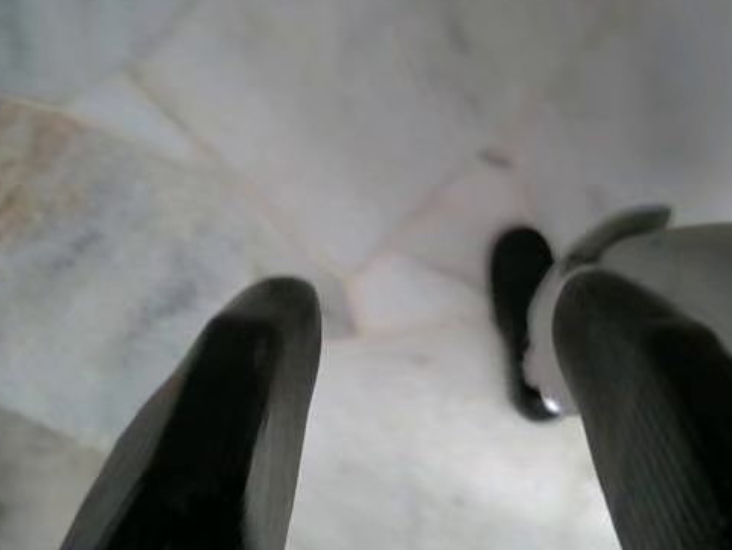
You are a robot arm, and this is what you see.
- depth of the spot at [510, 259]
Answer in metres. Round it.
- about 0.64 m
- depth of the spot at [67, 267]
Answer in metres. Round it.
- about 0.70 m
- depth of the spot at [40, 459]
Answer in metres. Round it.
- about 0.72 m
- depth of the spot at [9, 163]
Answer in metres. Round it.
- about 0.70 m
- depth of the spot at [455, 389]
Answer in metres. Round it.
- about 0.67 m
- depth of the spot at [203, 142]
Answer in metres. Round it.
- about 0.67 m
